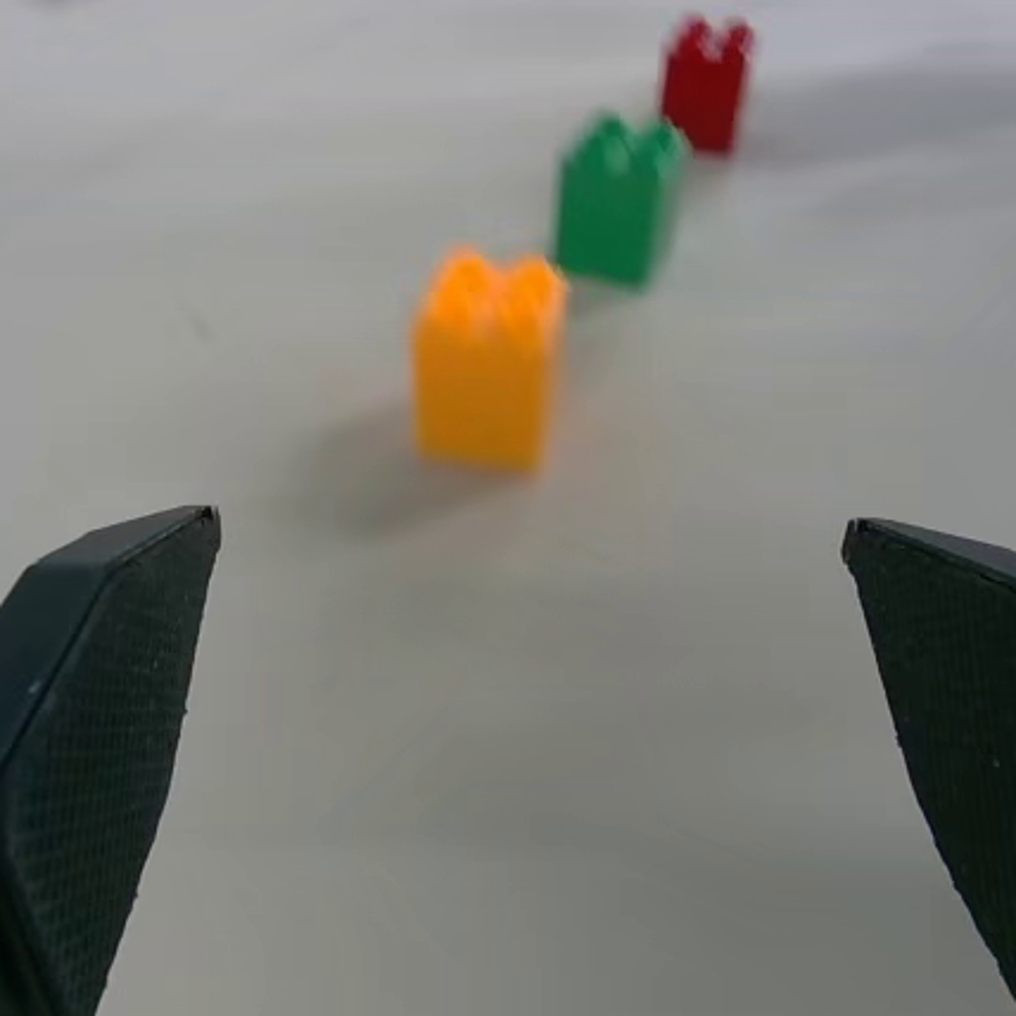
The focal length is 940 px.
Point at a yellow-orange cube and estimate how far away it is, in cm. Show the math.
Position in the image: (492, 321)
Opposite edges: (471, 465), (496, 267)
Apparent size = sqrt((496 - 471)**2 + (465 - 267)**2) = 200 px
Real size ~ 4.6 cm
Depth = focal length * real size / apparent size = 940 * 4.6 / 200 = 21.6 cm
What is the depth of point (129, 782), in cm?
7.5
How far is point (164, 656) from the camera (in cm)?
8.4
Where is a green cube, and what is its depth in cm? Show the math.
Position in the image: (618, 202)
Opposite edges: (602, 279), (631, 129)
Apparent size = sqrt((631 - 602)**2 + (279 - 129)**2) = 153 px
Real size ~ 4.4 cm
Depth = focal length * real size / apparent size = 940 * 4.4 / 153 = 27.0 cm
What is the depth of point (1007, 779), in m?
0.073
